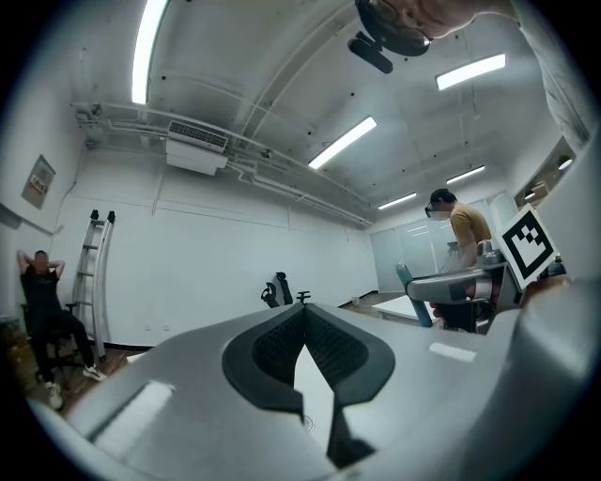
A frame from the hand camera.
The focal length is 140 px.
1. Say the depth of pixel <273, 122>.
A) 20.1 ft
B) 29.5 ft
A) 20.1 ft
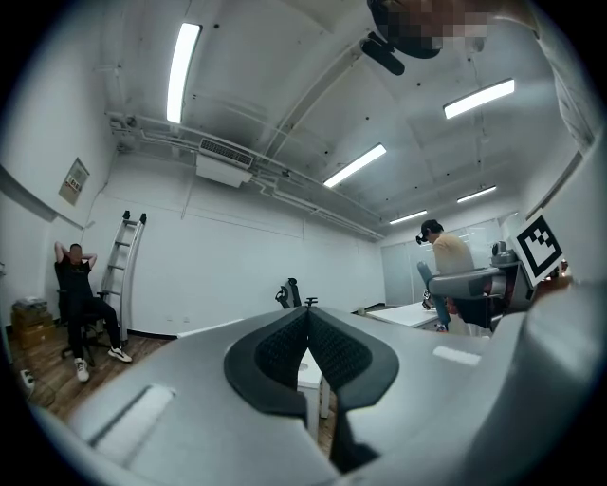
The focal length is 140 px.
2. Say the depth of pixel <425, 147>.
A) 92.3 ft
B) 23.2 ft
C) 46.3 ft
B) 23.2 ft
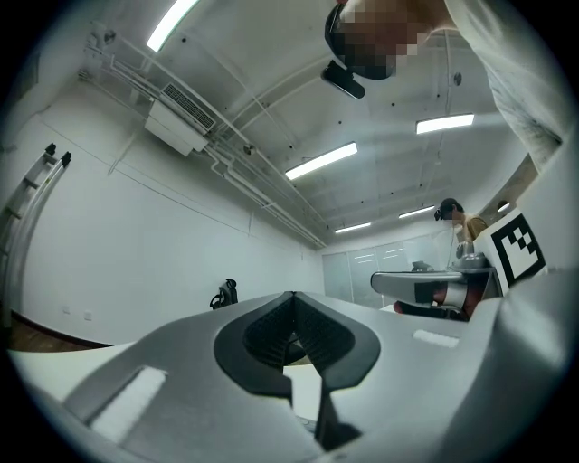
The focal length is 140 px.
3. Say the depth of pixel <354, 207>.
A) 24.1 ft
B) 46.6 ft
B) 46.6 ft
